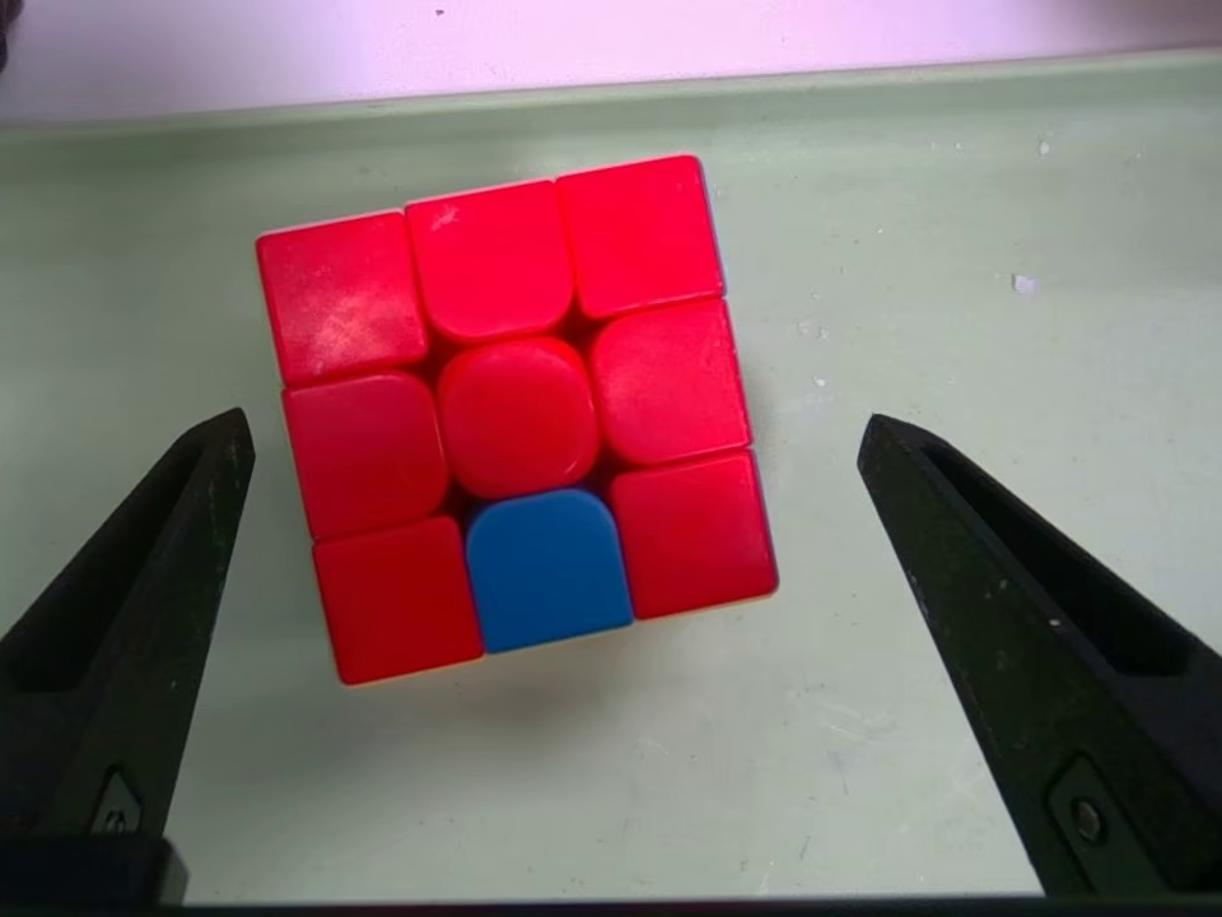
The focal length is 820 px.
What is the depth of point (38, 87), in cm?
15.6
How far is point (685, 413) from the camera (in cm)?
9.9
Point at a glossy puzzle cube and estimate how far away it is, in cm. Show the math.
Pixel: (514, 399)
Edges: (473, 192), (562, 639)
Apparent size = sqrt((562 - 473)^2 + (639 - 192)^2) = 456 px
Physical size: about 5.5 cm
Distance = focal length * physical size / apparent size = 820 * 5.5 / 456 = 9.9 cm
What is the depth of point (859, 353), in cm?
15.9
